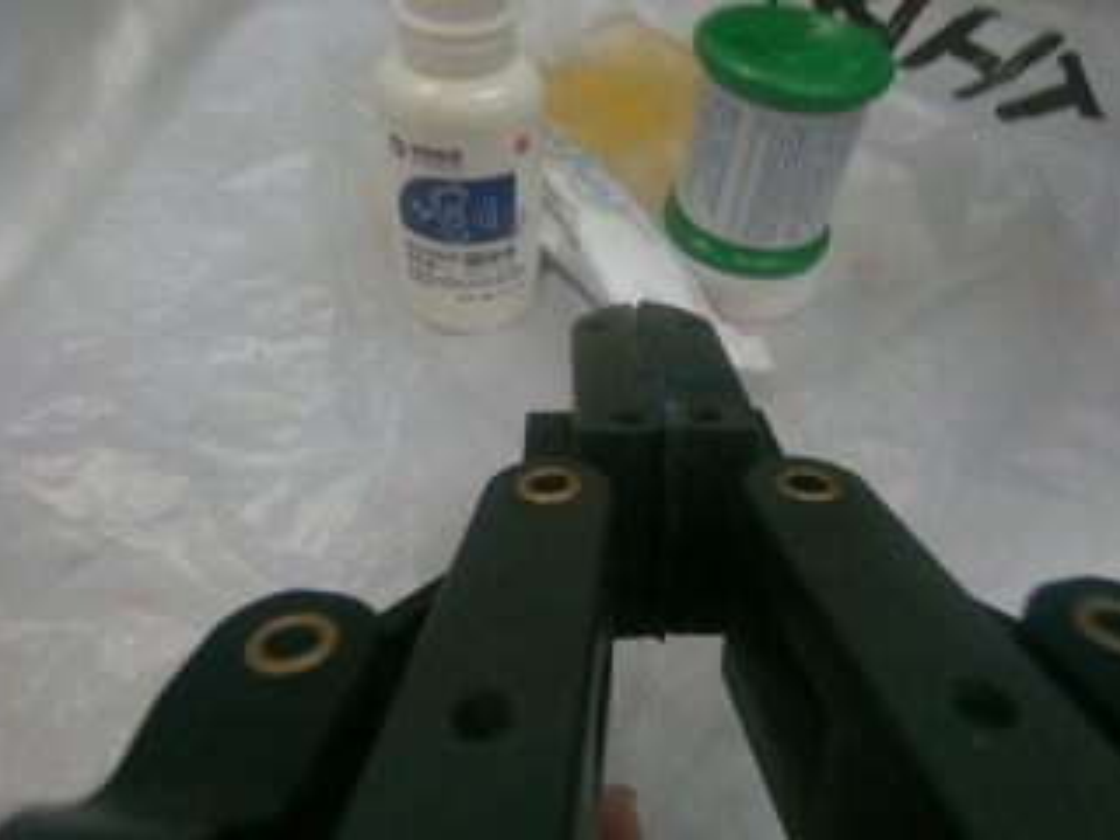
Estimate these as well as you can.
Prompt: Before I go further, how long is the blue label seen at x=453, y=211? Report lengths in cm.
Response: I'd guess 2.2cm.

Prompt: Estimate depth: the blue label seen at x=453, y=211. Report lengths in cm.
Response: It's roughly 14.9cm from the lens.

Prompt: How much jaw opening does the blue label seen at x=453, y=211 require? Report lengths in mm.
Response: Something like 12mm.

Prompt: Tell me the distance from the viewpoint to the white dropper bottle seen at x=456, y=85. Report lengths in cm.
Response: The white dropper bottle seen at x=456, y=85 sits about 13.6cm away.

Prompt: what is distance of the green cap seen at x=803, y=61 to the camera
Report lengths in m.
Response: I'd say 0.150m.

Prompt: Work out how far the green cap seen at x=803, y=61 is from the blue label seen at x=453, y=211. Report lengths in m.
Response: The distance is about 0.075m.

